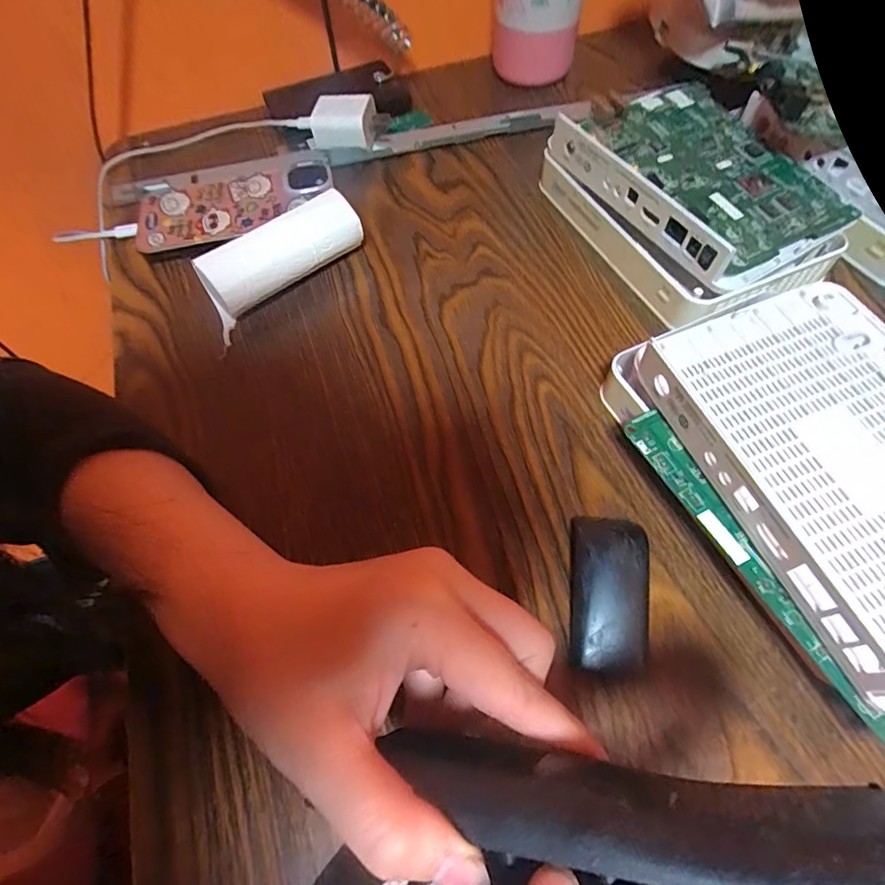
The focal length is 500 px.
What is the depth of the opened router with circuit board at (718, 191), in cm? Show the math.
Edge pixels: (561, 113), (781, 292)
True size ≈ 18.4 cm
Size in the image = √((781 − 561)² + (292 − 113)²) = 284 px
Depth = focal length × true size / size in the image = 500 × 18.4 / 284 = 32.4 cm
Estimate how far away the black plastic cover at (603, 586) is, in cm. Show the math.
Edge pixels: (611, 518), (608, 676)
True size ≈ 7.2 cm
Size in the image = √((611 − 608)² + (676 − 518)²) = 158 px
Depth = focal length × true size / size in the image = 500 × 7.2 / 158 = 22.8 cm
